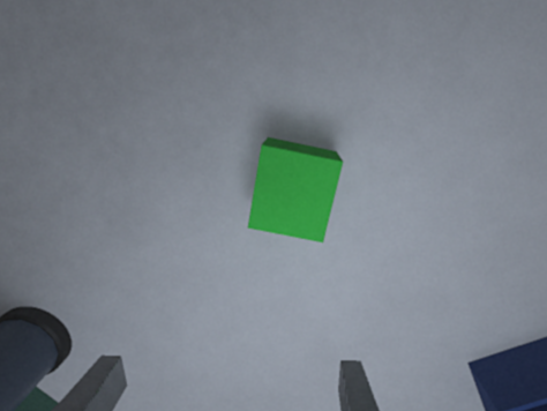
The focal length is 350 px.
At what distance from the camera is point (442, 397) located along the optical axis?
0.431m

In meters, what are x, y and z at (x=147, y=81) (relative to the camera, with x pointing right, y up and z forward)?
(-0.119, 0.117, 0.349)

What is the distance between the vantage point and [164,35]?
13.25 inches

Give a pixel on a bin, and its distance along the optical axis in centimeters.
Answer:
(544, 382), 34.8 centimeters

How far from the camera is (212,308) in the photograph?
1.368 feet

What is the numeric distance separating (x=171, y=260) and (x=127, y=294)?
0.239 ft

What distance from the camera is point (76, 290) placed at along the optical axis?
423 mm

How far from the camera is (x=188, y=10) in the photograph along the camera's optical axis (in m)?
0.329

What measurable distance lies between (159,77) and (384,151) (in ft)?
0.752

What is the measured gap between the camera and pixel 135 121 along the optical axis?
361 millimetres

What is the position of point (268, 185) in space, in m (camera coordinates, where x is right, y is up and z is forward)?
(-0.004, 0.017, 0.304)

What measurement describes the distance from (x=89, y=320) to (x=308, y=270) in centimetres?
27.3

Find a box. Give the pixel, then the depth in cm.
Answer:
[294,189], 30.4 cm

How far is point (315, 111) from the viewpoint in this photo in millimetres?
345

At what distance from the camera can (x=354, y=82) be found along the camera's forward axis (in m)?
0.334

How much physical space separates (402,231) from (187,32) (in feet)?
0.945
